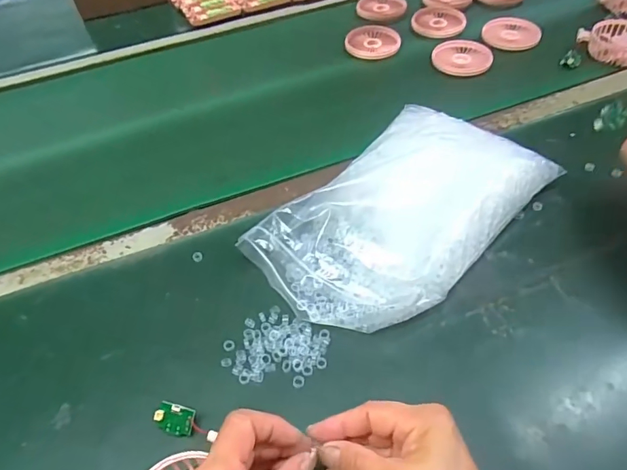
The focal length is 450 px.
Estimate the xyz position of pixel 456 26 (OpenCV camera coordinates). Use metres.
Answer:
(0.244, -0.357, 0.777)

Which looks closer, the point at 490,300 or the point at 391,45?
the point at 490,300

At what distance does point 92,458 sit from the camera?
0.365 meters

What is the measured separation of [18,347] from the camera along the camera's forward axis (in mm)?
416

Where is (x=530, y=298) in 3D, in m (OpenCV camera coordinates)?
(0.207, 0.061, 0.434)

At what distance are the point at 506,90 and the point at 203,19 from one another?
1.790ft

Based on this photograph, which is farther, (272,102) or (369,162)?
(272,102)

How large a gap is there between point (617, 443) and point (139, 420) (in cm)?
37.9

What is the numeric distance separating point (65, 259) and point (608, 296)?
0.556 metres

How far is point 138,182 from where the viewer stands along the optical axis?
0.573m

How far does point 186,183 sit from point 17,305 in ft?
0.725

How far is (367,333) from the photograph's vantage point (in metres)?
0.411

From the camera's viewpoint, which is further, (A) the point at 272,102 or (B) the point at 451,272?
(A) the point at 272,102

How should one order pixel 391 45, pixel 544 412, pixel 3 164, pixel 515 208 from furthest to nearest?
pixel 391 45, pixel 3 164, pixel 515 208, pixel 544 412

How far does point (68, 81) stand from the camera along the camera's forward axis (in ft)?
2.594

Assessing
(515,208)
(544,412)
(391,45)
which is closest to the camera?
(544,412)

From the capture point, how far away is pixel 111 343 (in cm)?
41.8

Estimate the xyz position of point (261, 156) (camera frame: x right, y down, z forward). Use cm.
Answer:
(-6.6, -10.0, 58.0)

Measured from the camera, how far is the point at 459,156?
18.03 inches

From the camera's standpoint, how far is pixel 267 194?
533mm

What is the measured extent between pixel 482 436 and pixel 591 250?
0.238 m

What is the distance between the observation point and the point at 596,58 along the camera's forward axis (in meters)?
0.707

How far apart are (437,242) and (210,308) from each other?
22.8 centimetres
